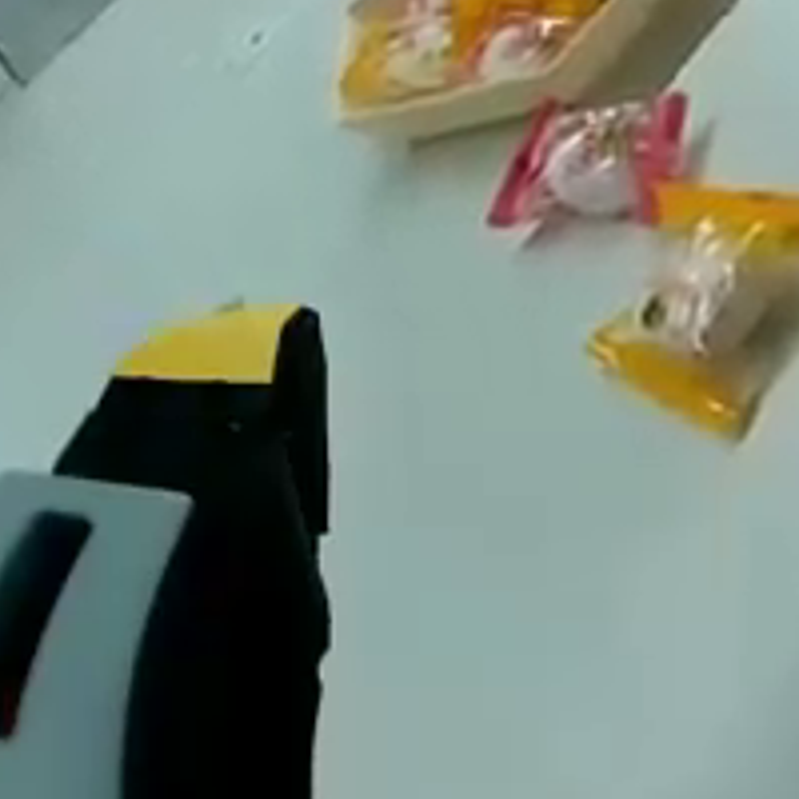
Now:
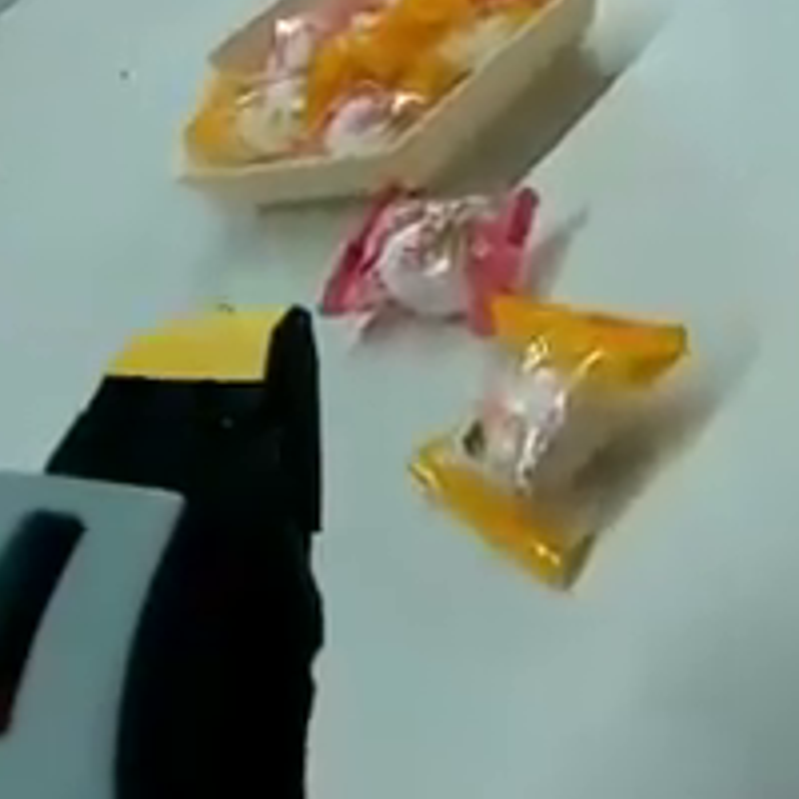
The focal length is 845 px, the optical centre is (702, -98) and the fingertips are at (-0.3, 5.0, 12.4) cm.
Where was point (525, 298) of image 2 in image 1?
[686, 184]
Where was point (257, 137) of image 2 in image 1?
[409, 76]
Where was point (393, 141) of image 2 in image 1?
[545, 64]
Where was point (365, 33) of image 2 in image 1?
out of view
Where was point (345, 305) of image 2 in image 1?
[514, 216]
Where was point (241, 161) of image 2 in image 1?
[399, 99]
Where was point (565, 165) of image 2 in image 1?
[705, 69]
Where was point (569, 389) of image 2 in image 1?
[736, 257]
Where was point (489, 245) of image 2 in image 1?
[648, 143]
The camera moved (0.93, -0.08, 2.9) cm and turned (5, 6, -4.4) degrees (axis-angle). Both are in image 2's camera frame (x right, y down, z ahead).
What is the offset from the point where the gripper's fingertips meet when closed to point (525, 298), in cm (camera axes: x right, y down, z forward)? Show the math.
Match in image 1: (686, 184)
Lens distortion: too large to triangulate
Depth by eye ≈ 19.1 cm
Right of the camera ≈ -4.4 cm
Down from the camera ≈ 9.9 cm
From the fingertips = (right, down, depth) − fingertips = (-4.4, 9.9, 19.1) − (-0.3, 5.0, 12.4) = (-4.1, 4.9, 6.7) cm
Would closing now pinch that exact spot? no
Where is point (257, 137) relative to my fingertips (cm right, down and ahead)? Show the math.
Match in image 1: (409, 76)
Lens distortion: too large to triangulate
Depth by eye ≈ 30.3 cm
Right of the camera ≈ -18.3 cm
Down from the camera ≈ 9.7 cm
From the fingertips = (right, down, depth) − fingertips = (-18.3, 9.7, 30.3) − (-0.3, 5.0, 12.4) = (-18.0, 4.7, 17.9) cm
Would closing now pinch that exact spot? no
